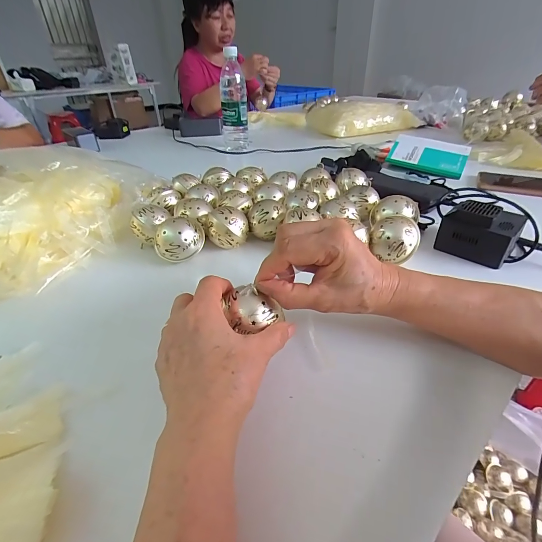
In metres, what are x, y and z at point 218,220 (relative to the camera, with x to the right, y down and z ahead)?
(-0.066, -0.063, 0.393)

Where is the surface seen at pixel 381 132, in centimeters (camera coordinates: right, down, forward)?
(34.3, -43.2, 98.3)

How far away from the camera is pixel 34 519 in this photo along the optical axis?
163 mm

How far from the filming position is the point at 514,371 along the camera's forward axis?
25.0 cm

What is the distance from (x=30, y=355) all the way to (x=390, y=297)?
0.317 metres

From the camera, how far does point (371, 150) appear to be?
0.716 m

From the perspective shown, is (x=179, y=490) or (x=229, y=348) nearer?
(x=179, y=490)

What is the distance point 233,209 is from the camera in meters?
0.402

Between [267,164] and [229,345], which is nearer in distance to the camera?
[229,345]

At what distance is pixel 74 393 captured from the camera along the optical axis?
0.250 metres

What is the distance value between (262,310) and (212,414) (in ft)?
0.326

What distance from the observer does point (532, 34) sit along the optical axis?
81.6 cm

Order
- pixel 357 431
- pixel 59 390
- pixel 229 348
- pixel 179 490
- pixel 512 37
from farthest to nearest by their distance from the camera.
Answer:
pixel 512 37 → pixel 59 390 → pixel 357 431 → pixel 229 348 → pixel 179 490

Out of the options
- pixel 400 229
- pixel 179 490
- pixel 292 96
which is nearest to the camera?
pixel 179 490

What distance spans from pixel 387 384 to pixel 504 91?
126.0cm

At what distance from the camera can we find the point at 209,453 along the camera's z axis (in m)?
0.155

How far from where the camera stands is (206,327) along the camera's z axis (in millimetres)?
205

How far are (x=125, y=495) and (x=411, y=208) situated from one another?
40.7 centimetres

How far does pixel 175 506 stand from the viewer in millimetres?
135

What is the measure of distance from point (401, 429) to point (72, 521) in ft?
0.678

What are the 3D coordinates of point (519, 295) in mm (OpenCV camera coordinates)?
(198, 19, 251)

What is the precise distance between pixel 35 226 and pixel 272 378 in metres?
0.341

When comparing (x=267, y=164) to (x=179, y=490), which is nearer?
(x=179, y=490)
